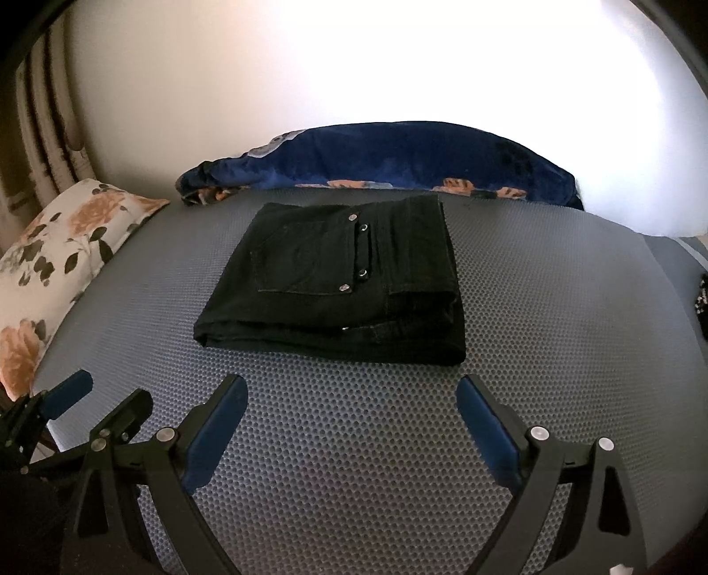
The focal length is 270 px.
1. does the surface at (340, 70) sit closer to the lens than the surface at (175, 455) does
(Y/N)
N.
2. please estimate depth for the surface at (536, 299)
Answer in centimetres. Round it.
26 cm.
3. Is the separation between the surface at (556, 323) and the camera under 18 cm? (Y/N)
N.
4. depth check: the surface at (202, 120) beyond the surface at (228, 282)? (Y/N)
Y.
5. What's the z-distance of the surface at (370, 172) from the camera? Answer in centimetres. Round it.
41 cm.
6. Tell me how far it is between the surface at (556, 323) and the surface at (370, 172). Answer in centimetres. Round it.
35 cm.
